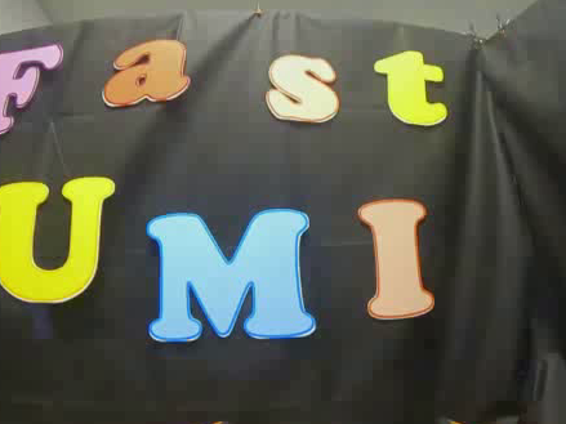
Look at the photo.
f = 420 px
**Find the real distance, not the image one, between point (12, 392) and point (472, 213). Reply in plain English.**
They're about 124.7 cm apart.

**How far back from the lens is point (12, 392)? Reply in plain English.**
Around 74.9 cm.

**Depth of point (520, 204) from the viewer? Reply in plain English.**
It's 89.7 cm away.

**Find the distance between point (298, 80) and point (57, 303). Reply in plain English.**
Best guess: 87.0 cm.

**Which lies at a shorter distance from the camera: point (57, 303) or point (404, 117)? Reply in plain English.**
point (57, 303)

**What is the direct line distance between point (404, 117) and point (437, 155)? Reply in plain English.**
About 14.5 cm, straight-line.

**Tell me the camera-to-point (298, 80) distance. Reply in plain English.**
The depth is 106.2 cm.

